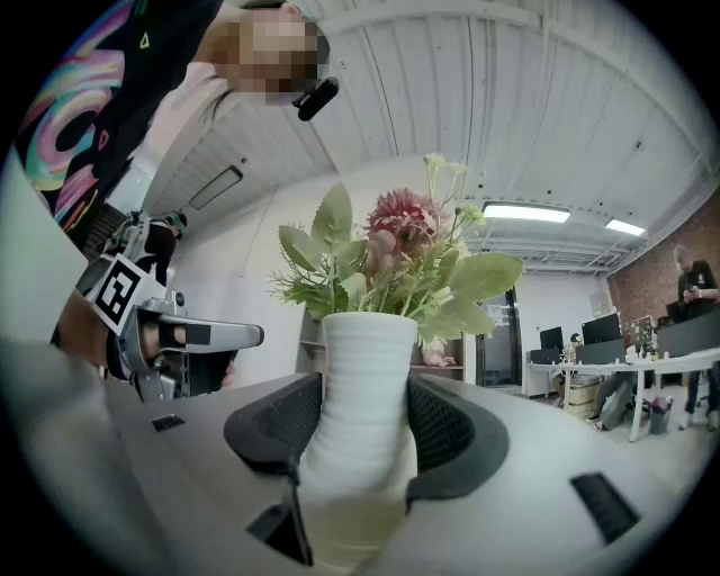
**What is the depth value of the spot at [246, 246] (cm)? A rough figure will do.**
About 172 cm.

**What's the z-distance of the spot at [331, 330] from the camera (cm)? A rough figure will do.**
It's roughly 9 cm from the lens.

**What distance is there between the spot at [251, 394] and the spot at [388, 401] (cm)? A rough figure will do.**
~7 cm

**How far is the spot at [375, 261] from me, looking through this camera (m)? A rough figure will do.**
The spot at [375, 261] sits about 0.10 m away.

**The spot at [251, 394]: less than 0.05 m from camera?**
no

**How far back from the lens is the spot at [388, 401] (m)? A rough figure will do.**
Estimated at 0.08 m.

